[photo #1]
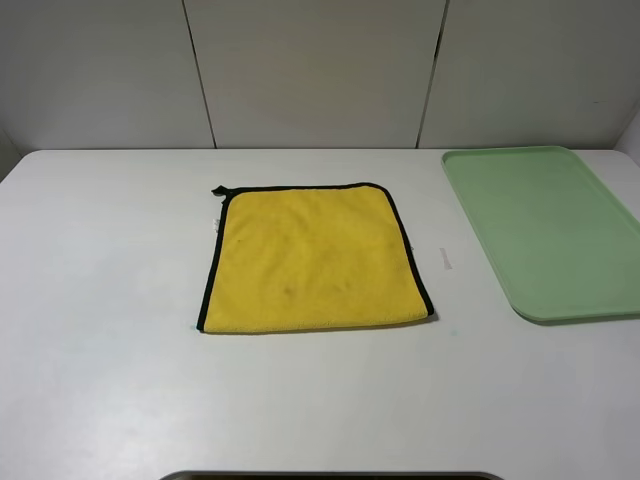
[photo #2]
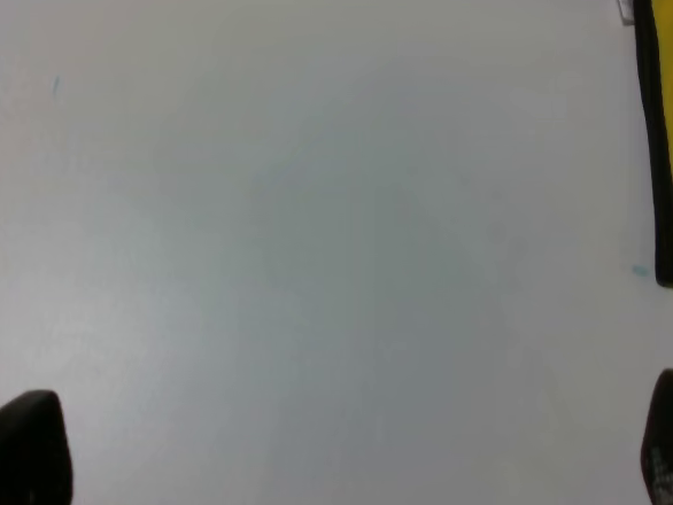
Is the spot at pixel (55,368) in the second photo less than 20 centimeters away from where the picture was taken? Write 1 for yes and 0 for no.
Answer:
0
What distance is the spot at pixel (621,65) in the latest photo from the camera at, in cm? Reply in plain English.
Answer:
It's about 43.6 centimeters away.
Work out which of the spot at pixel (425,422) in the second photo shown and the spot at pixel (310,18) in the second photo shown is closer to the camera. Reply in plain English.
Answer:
Going with the spot at pixel (425,422) in the second photo shown.
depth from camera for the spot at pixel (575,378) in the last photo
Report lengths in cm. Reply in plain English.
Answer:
Its depth is about 35.7 centimeters.
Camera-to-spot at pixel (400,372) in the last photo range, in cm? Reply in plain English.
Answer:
I'd estimate 34.9 centimeters.
